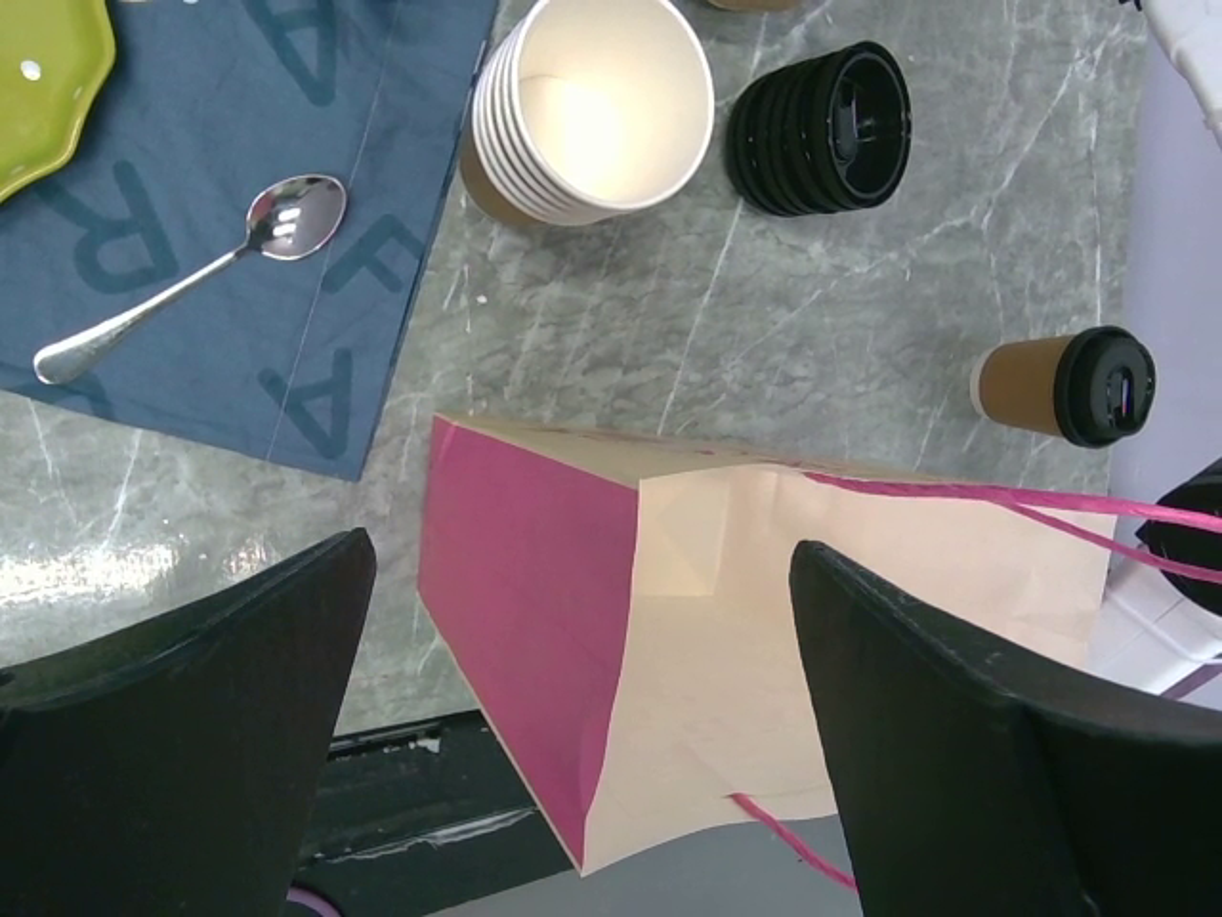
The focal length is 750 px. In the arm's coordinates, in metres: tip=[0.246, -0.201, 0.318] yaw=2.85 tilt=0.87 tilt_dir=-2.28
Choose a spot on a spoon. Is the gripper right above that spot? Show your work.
Spoon: at (294, 218)
Spot straight below the gripper: (367, 438)
Error right in the picture ≈ -0.036 m
Error up in the picture ≈ 0.116 m
Picture right, in the arm's axes = (cos(yaw), sin(yaw)) = (cos(2.85), sin(2.85)) = (-0.958, 0.287)
Picture up, in the arm's axes = (-sin(yaw), cos(yaw)) = (-0.287, -0.958)
Move = error right × picture right + error up × picture up = -0.036 × (-0.958, 0.287) + 0.116 × (-0.287, -0.958) = (0.001, -0.121) m
Goal = tip + move = (0.246, -0.201) + (0.001, -0.121) = (0.247, -0.322) m
Length of the move = √(0.001² + (-0.121)²) = 0.121 m
Lined up (within 0.02 m)? 0.121 ≥ 0.02, so no
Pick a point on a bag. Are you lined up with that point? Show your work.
Bag: at (604, 572)
Spot straight below the gripper: (367, 438)
Error right in the picture ≈ 0.029 m
Error up in the picture ≈ -0.019 m
Picture right, in the arm's axes = (cos(yaw), sin(yaw)) = (cos(2.85), sin(2.85)) = (-0.958, 0.287)
Picture up, in the arm's axes = (-sin(yaw), cos(yaw)) = (-0.287, -0.958)
Move = error right × picture right + error up × picture up = 0.029 × (-0.958, 0.287) + (-0.019) × (-0.287, -0.958) = (-0.022, 0.027) m
Goal = tip + move = (0.246, -0.201) + (-0.022, 0.027) = (0.224, -0.174) m
Length of the move = √((-0.022)² + 0.027²) = 0.035 m
Lined up (within 0.02 m)? 0.035 ≥ 0.02, so no
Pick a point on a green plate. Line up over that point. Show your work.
Green plate: at (58, 42)
Spot straight below the gripper: (367, 438)
Error right in the picture ≈ -0.132 m
Error up in the picture ≈ 0.184 m
Picture right, in the arm's axes = (cos(yaw), sin(yaw)) = (cos(2.85), sin(2.85)) = (-0.958, 0.287)
Picture up, in the arm's axes = (-sin(yaw), cos(yaw)) = (-0.287, -0.958)
Move = error right × picture right + error up × picture up = -0.132 × (-0.958, 0.287) + 0.184 × (-0.287, -0.958) = (0.074, -0.214) m
Goal = tip + move = (0.246, -0.201) + (0.074, -0.214) = (0.320, -0.415) m
Length of the move = √(0.074² + (-0.214)²) = 0.226 m
Lined up to begin with (within 0.02 m)? 0.226 ≥ 0.02, so no
